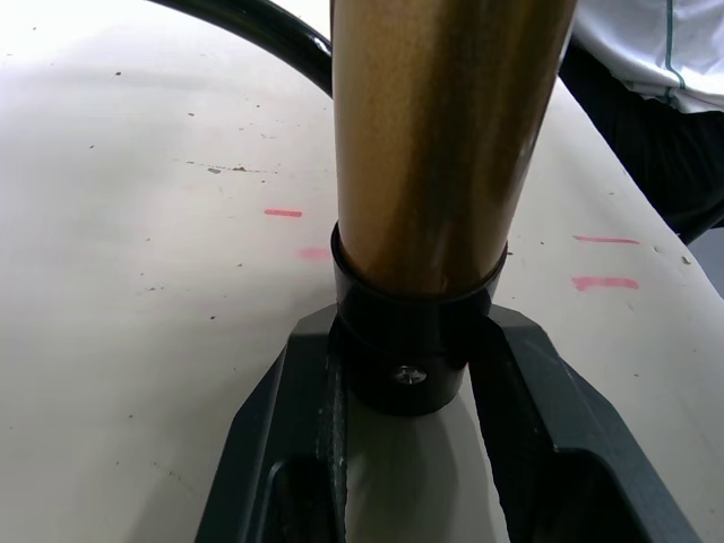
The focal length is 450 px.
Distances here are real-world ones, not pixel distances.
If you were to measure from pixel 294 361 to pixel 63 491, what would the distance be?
5.3 centimetres

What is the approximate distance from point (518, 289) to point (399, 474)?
69 millimetres

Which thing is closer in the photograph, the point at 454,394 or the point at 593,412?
the point at 593,412

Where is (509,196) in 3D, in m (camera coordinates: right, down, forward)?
(0.021, -0.011, 0.063)

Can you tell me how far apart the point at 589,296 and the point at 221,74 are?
7.23 inches

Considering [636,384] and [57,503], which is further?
[636,384]

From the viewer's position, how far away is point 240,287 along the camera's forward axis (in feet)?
0.398

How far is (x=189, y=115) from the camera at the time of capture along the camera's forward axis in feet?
0.590

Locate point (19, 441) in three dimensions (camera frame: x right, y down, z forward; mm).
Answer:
(-68, 34, 87)

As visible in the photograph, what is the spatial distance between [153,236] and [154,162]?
40 mm

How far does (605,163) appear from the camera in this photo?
0.614 ft

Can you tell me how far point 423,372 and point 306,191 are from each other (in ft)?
0.299

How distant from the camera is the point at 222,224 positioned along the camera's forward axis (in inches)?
5.45

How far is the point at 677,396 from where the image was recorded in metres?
0.112

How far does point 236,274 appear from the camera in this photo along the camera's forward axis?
125 millimetres

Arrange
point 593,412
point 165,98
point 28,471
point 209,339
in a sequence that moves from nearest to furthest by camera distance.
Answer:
point 593,412, point 28,471, point 209,339, point 165,98

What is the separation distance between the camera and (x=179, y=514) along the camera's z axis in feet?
0.270

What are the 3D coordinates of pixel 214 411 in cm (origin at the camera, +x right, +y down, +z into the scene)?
(-3.2, 3.0, 9.6)

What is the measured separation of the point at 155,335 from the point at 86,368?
0.63 inches

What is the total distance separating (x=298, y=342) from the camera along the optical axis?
78 millimetres

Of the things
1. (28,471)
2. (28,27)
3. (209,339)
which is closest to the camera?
(28,471)

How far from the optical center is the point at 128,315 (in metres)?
0.111

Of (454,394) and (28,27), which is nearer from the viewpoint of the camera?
(454,394)
